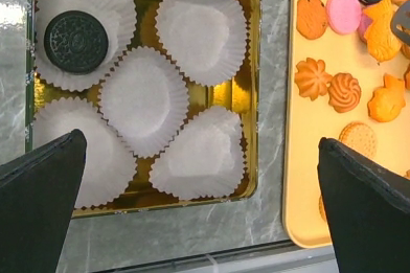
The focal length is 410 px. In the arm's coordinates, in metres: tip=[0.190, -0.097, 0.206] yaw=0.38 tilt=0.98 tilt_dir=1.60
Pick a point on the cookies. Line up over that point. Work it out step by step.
Cookies: at (343, 92)
Spot straight below the gripper: (103, 120)
Gap right in the image ≈ 0.245 m
Gap up in the image ≈ 0.025 m
Image right, in the arm's axes = (cos(yaw), sin(yaw)) = (cos(0.38), sin(0.38)) = (0.929, 0.371)
Image up, in the arm's axes = (-sin(yaw), cos(yaw)) = (-0.371, 0.929)
Move = gap right × image right + gap up × image up = 0.245 × (0.929, 0.371) + 0.025 × (-0.371, 0.929) = (0.218, 0.114) m
New position = tip + move = (0.190, -0.097) + (0.218, 0.114) = (0.408, 0.017) m
Length of the move = √(0.218² + 0.114²) = 0.246 m
Lined up before the move (within 0.02 m)? 0.246 ≥ 0.02, so no
